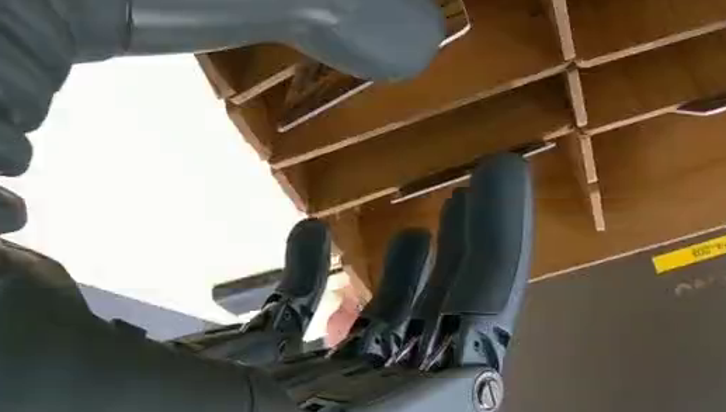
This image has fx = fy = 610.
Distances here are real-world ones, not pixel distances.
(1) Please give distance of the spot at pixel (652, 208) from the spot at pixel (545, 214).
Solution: Around 4.3 centimeters
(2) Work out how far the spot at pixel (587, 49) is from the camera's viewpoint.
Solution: Around 18.8 centimeters
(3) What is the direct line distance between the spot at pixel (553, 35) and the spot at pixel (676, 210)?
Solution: Around 9.3 centimeters
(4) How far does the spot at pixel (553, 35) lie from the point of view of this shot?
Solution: Around 19.1 centimeters
